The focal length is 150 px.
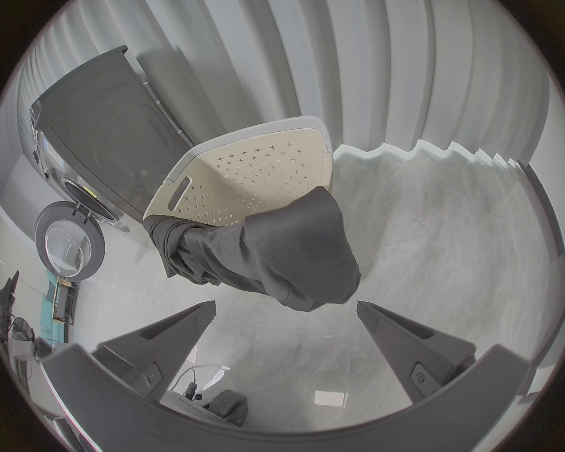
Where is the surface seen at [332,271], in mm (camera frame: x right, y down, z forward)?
(69, 62, 199)

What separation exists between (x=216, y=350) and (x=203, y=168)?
1.922ft

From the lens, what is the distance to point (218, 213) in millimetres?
485

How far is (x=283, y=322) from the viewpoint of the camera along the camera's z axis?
402mm

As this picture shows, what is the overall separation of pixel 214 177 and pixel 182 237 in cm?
26.9

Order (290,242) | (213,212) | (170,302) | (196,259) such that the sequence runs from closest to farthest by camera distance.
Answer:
1. (290,242)
2. (196,259)
3. (213,212)
4. (170,302)

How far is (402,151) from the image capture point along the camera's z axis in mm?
582

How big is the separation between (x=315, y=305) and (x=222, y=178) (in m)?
0.430

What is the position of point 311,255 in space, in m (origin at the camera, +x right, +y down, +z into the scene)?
(0.030, 0.031, 0.158)

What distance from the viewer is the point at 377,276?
390 millimetres

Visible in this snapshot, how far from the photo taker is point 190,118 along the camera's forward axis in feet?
1.813

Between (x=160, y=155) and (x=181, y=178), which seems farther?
(x=160, y=155)

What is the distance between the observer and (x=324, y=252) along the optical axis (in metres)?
0.163

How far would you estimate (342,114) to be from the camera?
554 mm

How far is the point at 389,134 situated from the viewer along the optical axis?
565 millimetres

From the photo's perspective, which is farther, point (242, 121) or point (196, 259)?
point (242, 121)

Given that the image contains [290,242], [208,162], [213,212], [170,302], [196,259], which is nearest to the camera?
[290,242]

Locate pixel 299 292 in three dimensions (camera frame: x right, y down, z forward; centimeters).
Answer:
(2.4, 9.6, 21.0)

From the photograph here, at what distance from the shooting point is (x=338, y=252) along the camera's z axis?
0.573ft

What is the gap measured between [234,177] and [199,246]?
28.3cm

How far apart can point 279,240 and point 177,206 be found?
34.2 centimetres

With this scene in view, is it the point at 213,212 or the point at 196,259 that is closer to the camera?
the point at 196,259

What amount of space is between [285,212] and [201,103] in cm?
78.3
